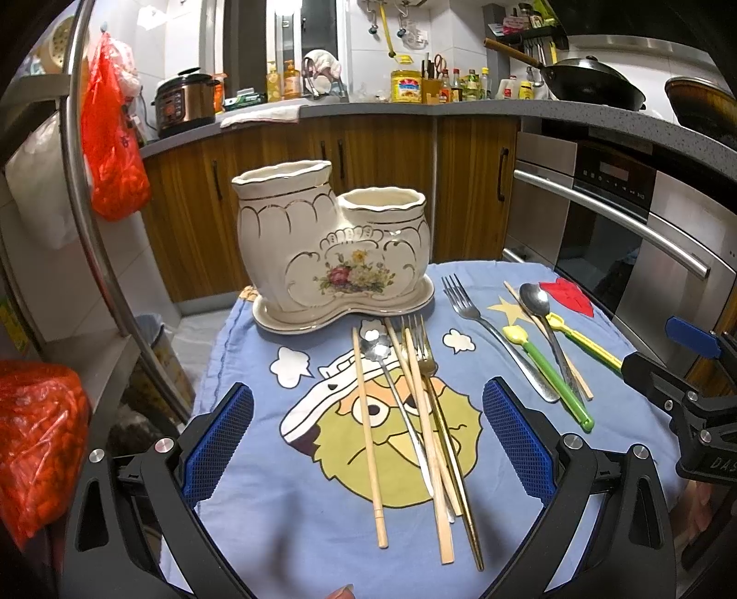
How far from the spot at (590, 422) is the cream ceramic holder at pixel (332, 249)? Reply in plain English. The vector from the cream ceramic holder at pixel (332, 249) to the spot at (590, 422) has a length of 0.251 m.
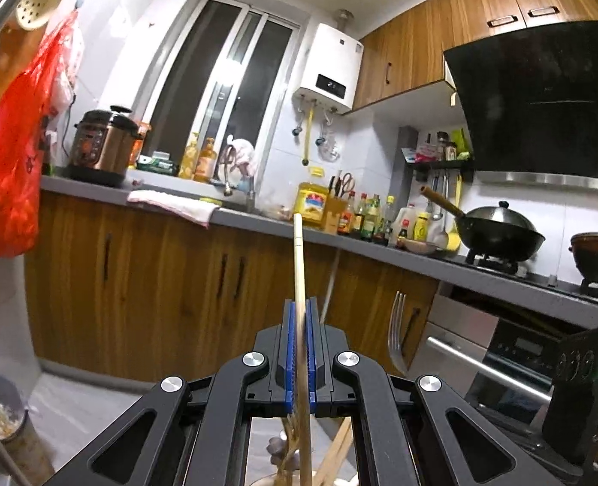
How far from the pink-edged white cloth at pixel (173, 204) is the copper-coloured pressure cooker at pixel (103, 146)? Reply in plain English. The vector from the copper-coloured pressure cooker at pixel (103, 146) to the pink-edged white cloth at pixel (173, 204) has a length of 0.385 m.
